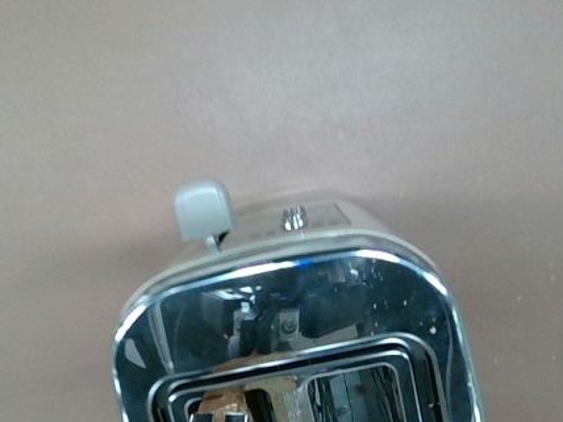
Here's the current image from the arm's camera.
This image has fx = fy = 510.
> More than 100 millimetres between the camera and the slice located at (230, 397)?
yes
> Can you tell how far the point at (38, 368) is from the camera?
399 millimetres
> Where along the depth axis is the point at (300, 111), counting from the camera?
373 millimetres
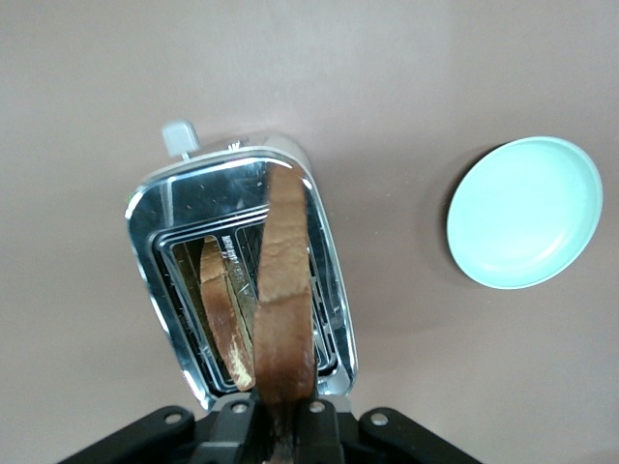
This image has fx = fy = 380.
> More than 700 millimetres between the camera and the toaster located at (156, 207)?
no
> Can you tell how far the point at (198, 285) is from the camera?
307 millimetres
> Where along the depth axis is the pale green plate located at (524, 214), counting from the camera?
488 millimetres
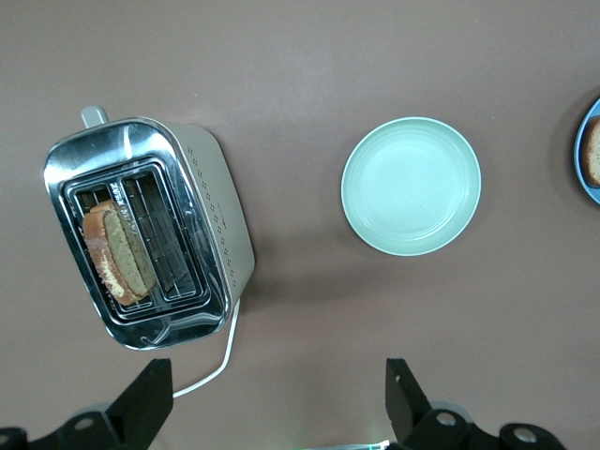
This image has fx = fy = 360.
> More than 220 millimetres between the camera and the toaster located at (220, 225)?
yes
> Can you tell how far the point at (426, 211) is from the camera?
545 millimetres
> Where along the depth axis is the point at (30, 164), counting from the camera?
553 millimetres
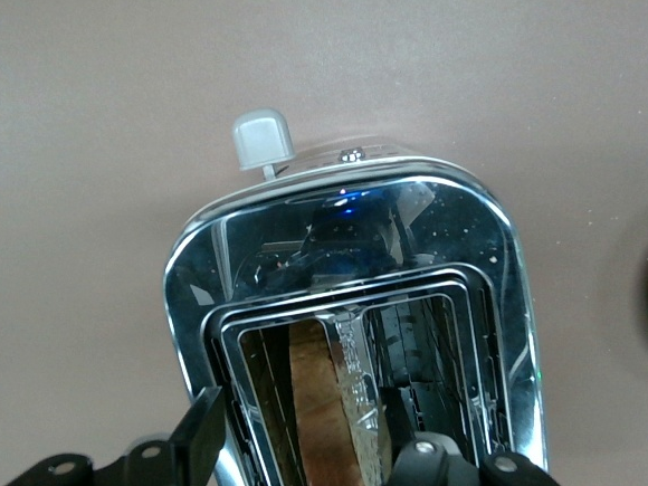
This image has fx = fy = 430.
> More than 300 millimetres between the camera and the toast located at (331, 417)?
no
> Can you tell how far the point at (359, 454) is from the camera?
149 millimetres
> Where along the depth axis is the point at (311, 174), counting from the camera?
168 millimetres
